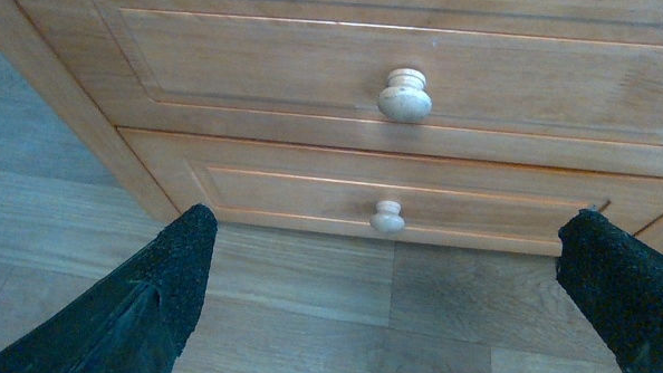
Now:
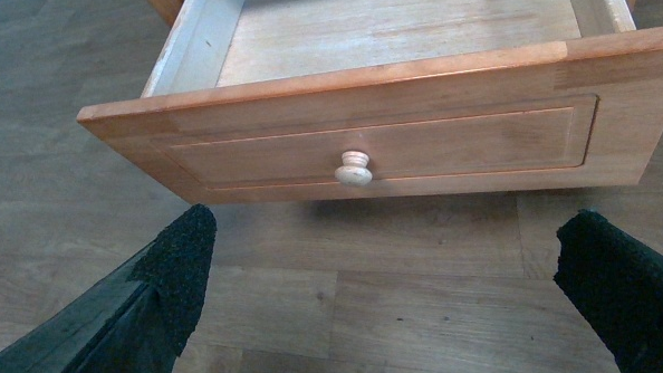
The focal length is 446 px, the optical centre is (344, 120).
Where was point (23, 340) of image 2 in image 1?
on the gripper
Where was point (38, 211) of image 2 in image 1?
out of view
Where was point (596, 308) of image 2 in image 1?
on the gripper
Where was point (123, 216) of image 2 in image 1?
out of view
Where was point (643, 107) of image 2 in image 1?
out of view
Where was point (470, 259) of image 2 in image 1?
out of view
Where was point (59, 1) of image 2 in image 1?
out of view
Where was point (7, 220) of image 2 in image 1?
out of view
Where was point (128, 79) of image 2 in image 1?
out of view
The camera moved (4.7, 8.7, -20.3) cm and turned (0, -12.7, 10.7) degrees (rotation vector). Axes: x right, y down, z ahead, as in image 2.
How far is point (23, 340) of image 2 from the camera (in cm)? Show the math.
Match in image 1: it moves with the camera, so can't triangulate
Depth ~ 6.2 cm
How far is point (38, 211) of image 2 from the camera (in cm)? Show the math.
Match in image 1: out of view, so can't triangulate
Depth ~ 89.6 cm
